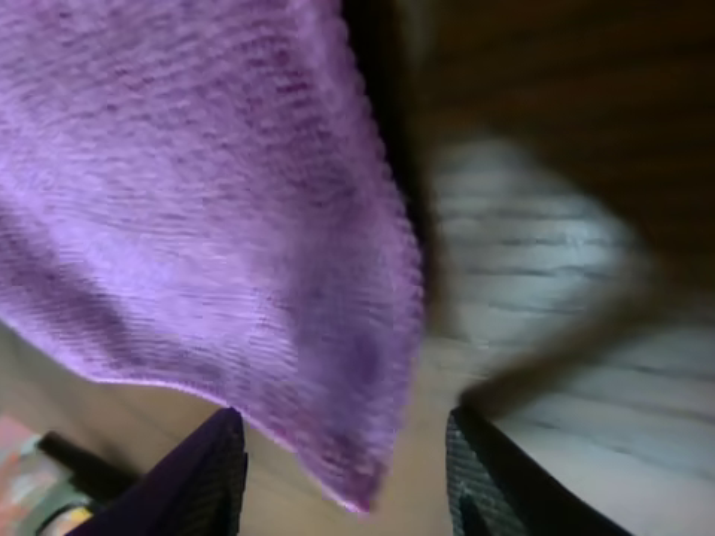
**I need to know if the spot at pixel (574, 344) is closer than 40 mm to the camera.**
Nope.

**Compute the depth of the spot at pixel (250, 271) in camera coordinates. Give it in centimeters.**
9.0 cm.

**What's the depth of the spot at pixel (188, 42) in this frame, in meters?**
0.060 m.

